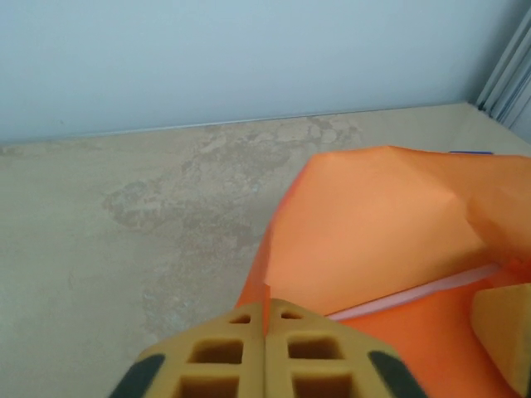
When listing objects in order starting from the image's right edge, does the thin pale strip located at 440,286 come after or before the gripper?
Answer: Before.
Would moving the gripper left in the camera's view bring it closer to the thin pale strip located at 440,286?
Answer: No.
